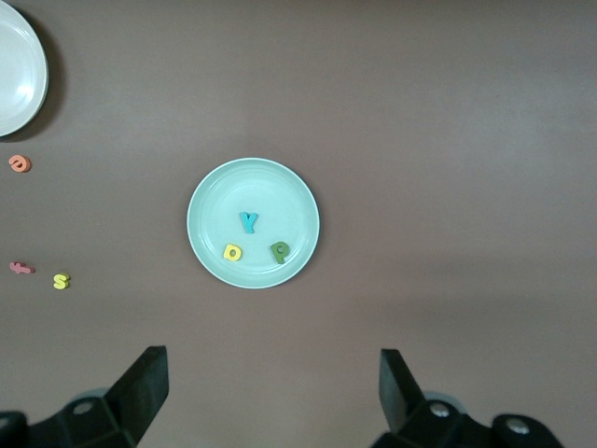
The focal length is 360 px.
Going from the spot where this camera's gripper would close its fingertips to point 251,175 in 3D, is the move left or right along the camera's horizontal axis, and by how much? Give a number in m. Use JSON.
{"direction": "left", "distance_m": 0.065}

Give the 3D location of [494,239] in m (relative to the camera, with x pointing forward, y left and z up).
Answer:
(0.566, -0.306, -0.022)

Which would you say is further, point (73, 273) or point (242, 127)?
point (73, 273)

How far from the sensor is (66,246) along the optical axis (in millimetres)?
579

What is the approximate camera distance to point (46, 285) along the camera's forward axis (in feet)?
1.935

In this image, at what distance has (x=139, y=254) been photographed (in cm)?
57.9

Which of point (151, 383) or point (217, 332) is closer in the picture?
point (151, 383)

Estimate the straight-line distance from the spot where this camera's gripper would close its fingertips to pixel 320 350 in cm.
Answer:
46.0

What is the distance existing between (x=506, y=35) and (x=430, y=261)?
353 mm

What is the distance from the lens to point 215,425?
62.1cm

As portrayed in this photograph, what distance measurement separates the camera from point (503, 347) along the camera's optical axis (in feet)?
1.938

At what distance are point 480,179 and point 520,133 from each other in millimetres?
89

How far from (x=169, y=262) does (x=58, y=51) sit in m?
0.358

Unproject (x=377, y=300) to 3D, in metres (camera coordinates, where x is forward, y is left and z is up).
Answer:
(0.583, -0.123, -0.120)

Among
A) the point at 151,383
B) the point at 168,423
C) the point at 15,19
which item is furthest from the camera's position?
the point at 168,423

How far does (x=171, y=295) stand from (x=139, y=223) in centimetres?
12.7

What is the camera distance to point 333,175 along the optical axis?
556 millimetres

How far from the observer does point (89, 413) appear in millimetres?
104

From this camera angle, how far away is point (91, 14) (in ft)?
1.732

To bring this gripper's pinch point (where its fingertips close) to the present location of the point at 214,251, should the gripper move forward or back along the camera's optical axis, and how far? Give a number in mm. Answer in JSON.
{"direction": "forward", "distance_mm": 404}

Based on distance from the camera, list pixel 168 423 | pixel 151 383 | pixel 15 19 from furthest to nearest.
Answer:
pixel 168 423 > pixel 15 19 > pixel 151 383

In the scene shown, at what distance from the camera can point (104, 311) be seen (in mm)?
595

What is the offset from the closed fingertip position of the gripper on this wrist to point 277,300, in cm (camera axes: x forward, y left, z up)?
(42.2, 2.7, -6.1)

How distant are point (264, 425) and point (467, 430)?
60.3 centimetres

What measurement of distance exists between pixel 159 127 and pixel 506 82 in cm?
52.7

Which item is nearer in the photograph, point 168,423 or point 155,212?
point 155,212

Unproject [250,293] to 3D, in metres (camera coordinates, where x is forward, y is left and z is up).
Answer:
(0.585, 0.082, -0.110)
